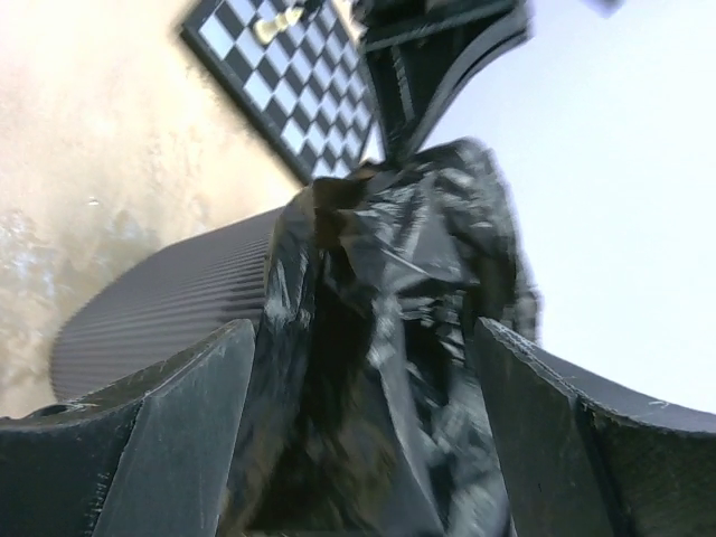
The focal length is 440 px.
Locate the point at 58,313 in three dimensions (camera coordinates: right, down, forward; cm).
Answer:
(-23.5, 2.9, 33.2)

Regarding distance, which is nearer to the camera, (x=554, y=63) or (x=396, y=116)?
(x=396, y=116)

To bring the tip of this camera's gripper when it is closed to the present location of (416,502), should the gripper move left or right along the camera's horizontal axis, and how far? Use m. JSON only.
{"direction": "right", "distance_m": 0.019}

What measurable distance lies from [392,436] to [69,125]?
14.49 inches

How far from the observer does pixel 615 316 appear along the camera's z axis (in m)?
0.604

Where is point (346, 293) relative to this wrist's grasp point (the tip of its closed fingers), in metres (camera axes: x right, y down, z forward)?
(-0.006, -0.011, 0.014)

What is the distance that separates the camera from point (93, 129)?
37.0 centimetres

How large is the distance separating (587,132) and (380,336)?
63.0 cm

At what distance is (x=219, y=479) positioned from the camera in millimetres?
114

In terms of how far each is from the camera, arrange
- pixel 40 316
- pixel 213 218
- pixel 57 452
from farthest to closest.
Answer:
pixel 213 218 > pixel 40 316 > pixel 57 452

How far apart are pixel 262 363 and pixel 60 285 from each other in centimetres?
25.4

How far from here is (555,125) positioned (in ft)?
2.189

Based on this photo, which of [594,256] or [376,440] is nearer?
[376,440]

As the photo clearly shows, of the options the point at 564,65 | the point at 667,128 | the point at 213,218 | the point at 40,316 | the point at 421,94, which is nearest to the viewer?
the point at 421,94

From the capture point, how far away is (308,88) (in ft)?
2.010

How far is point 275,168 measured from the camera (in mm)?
567

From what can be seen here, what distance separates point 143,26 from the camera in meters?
0.422

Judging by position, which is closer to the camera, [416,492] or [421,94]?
[416,492]

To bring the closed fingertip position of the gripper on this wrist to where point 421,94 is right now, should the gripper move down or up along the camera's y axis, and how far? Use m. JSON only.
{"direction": "up", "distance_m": 0.133}

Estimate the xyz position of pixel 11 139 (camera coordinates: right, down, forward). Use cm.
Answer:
(-26.0, -10.0, 31.8)

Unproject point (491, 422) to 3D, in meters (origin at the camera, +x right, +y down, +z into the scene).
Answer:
(0.036, 0.043, 0.128)

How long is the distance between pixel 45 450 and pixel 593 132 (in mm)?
733

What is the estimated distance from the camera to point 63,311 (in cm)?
33.5

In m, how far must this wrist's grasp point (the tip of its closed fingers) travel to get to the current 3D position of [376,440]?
0.041

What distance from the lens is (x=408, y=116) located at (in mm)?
286

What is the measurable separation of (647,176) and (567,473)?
0.653 m

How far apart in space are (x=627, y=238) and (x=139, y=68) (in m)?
0.627
